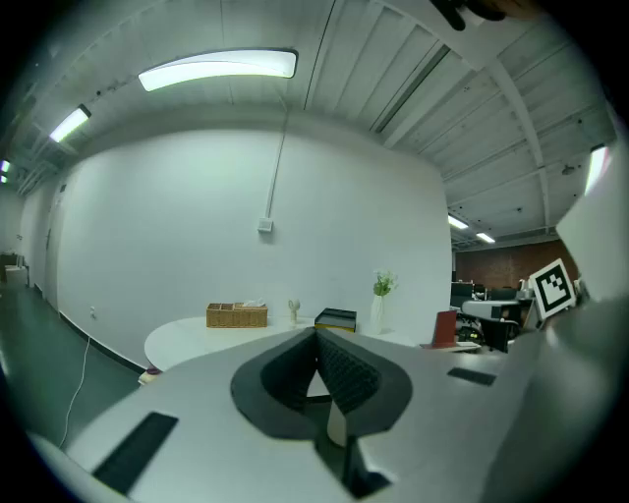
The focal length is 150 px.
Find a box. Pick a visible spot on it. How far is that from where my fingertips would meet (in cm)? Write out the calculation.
Where the fingertips would meet: pixel (324, 320), depth ≈ 11.0 cm
Box: pixel (335, 317), depth ≈ 81.3 cm
Ahead = object depth - fingertip depth = 81.3 - 11.0 = 70.3 cm
Right of the fingertips ≈ 11.3 cm
Down from the fingertips ≈ 32.6 cm
Total distance = √(ahead² + right² + down²) = √(70.3² + 11.3² + 32.6²) = 78.3 cm
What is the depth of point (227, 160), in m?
0.98
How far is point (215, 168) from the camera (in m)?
0.95
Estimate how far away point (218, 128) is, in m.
0.99
